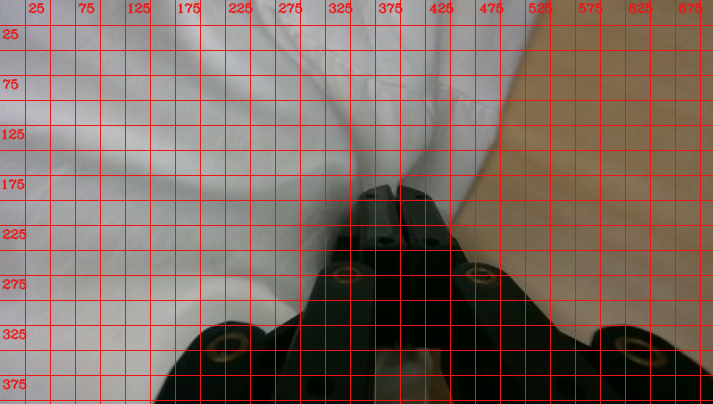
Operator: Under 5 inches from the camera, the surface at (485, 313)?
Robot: yep
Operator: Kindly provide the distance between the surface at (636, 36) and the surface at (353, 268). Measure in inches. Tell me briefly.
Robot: 6.1 inches or so.
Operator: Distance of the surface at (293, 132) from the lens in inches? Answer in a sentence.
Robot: It's 4.7 inches away.
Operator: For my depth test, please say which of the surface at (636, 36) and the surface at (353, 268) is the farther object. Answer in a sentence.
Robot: The surface at (636, 36) is more distant.
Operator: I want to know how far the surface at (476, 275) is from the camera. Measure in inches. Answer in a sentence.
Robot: The depth is 2.9 inches.
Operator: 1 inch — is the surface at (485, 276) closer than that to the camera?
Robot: nope
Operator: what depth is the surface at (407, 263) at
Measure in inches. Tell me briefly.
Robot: 3.2 inches from the camera.
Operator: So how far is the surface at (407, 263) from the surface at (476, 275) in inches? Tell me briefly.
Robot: roughly 0.6 inches
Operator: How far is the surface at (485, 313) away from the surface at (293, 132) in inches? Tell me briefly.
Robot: Best guess: 3.2 inches.
